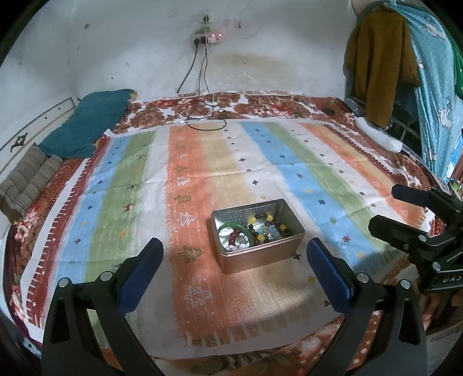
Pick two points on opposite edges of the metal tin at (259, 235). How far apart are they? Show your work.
Physical span ≈ 11.1 cm
Edge pixels: (253, 203), (265, 264)
Span in pixels = √((265 - 253)² + (264 - 203)²) = 62 px
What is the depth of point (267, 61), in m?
0.93
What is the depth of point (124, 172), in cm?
47.4
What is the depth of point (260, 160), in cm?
55.0
